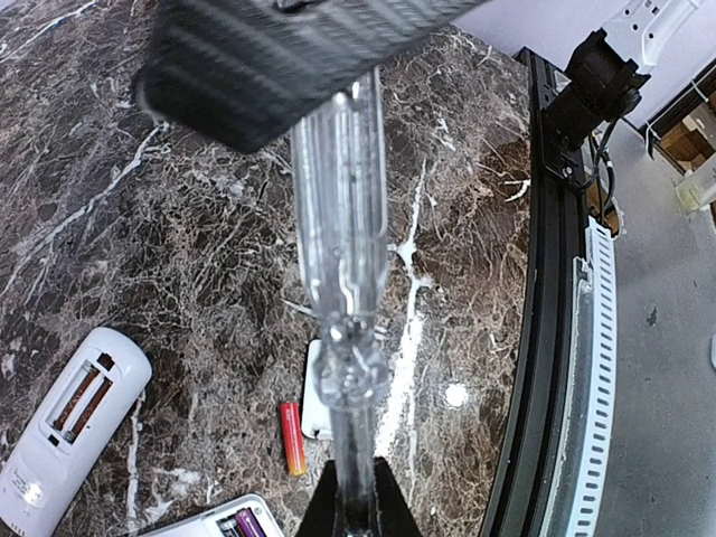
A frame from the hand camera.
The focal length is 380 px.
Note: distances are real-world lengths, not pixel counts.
distance from the spot at (633, 484) to the spot at (586, 412) = 107 millimetres
depth reading for the spot at (303, 508) = 193 millimetres
the spot at (633, 484) camera range = 253 millimetres
camera-to-spot at (74, 129) distance = 245 millimetres
the spot at (525, 56) or the spot at (586, 412) in front = the spot at (586, 412)
lens-to-spot at (258, 238) distance = 254 millimetres
camera depth of the spot at (518, 178) = 360 millimetres
